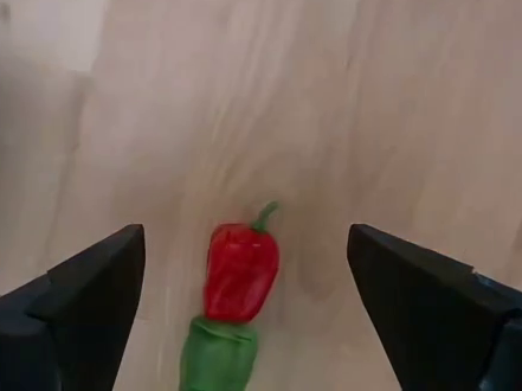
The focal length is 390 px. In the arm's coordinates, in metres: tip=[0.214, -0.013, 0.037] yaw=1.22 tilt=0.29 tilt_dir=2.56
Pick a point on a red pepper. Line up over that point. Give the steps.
Red pepper: at (243, 269)
Where the gripper would land: (233, 226)
Error right in the picture ≈ 0.002 m
Error up in the picture ≈ -0.015 m
Picture right, in the arm's axes = (cos(yaw), sin(yaw)) = (cos(1.22), sin(1.22)) = (0.344, 0.939)
Picture up, in the arm's axes = (-sin(yaw), cos(yaw)) = (-0.939, 0.344)
Move = error right × picture right + error up × picture up = 0.002 × (0.344, 0.939) + (-0.015) × (-0.939, 0.344) = (0.015, -0.003) m
Target = tip + move = (0.214, -0.013) + (0.015, -0.003) = (0.229, -0.016) m
Distance to move = √(0.015² + (-0.003)²) = 0.015 m
Lined up already (within 0.02 m)? 0.015 < 0.02, so yes
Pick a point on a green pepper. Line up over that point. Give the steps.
Green pepper: at (219, 356)
Where the gripper would land: (233, 226)
Error right in the picture ≈ -0.006 m
Error up in the picture ≈ -0.050 m
Picture right, in the arm's axes = (cos(yaw), sin(yaw)) = (cos(1.22), sin(1.22)) = (0.344, 0.939)
Picture up, in the arm's axes = (-sin(yaw), cos(yaw)) = (-0.939, 0.344)
Move = error right × picture right + error up × picture up = -0.006 × (0.344, 0.939) + (-0.050) × (-0.939, 0.344) = (0.045, -0.023) m
Target = tip + move = (0.214, -0.013) + (0.045, -0.023) = (0.259, -0.036) m
Distance to move = √(0.045² + (-0.023)²) = 0.051 m
Lined up already (within 0.02 m)? 0.051 ≥ 0.02, so no
